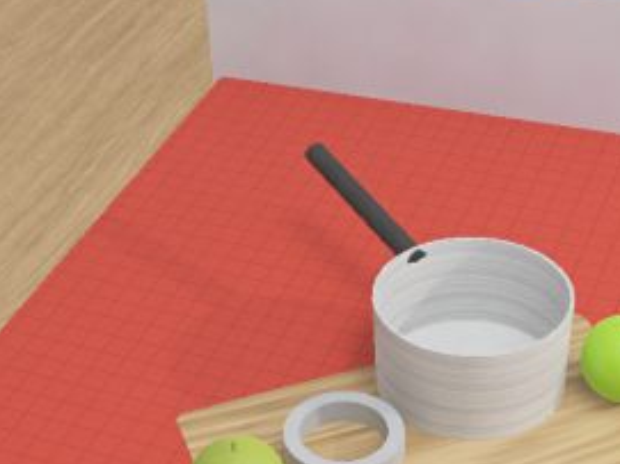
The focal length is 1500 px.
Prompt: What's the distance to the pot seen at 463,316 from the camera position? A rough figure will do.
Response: Seen from the camera, the pot seen at 463,316 lies at a depth of 1.4 meters.

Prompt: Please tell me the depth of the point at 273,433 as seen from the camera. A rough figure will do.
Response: The distance from the camera to the point at 273,433 is 1.3 meters.

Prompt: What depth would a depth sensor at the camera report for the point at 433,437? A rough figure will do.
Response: Seen from the camera, the point at 433,437 lies at a depth of 1.3 meters.

